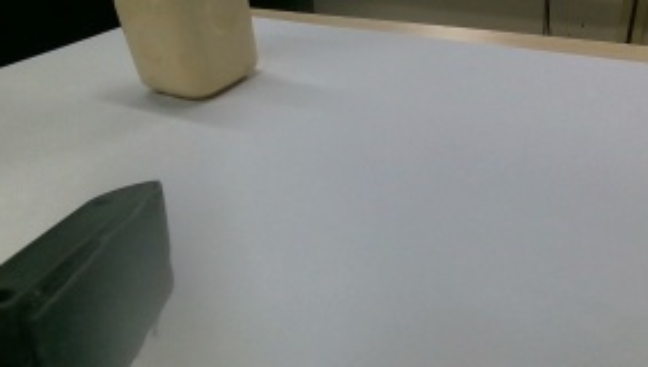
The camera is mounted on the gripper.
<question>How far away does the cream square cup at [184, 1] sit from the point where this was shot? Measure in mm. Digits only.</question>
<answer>360</answer>
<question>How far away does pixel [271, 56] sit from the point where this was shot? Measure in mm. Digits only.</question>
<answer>475</answer>
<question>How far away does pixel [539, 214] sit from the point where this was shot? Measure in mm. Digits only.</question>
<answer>233</answer>
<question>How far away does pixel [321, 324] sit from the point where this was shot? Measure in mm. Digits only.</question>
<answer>199</answer>
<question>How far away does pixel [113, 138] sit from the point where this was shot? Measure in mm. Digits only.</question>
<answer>367</answer>
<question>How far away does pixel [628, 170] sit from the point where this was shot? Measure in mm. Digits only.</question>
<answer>251</answer>
